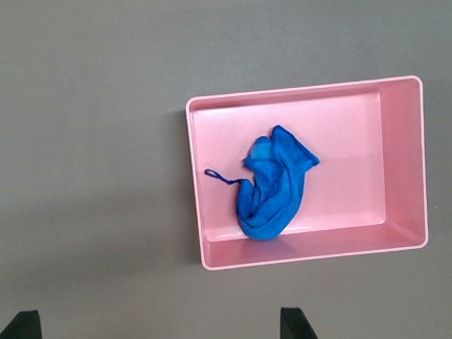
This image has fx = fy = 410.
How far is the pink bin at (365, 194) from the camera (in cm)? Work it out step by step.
Actual size: about 33.4 cm
Edge pixels: (195, 184), (424, 161)
Apparent size = sqrt((424 - 195)^2 + (184 - 161)^2) = 230 px
Depth = focal length * actual size / apparent size = 410 * 33.4 / 230 = 59.5 cm
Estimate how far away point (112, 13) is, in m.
0.626
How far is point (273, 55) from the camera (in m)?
0.635
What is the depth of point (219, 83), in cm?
64.1
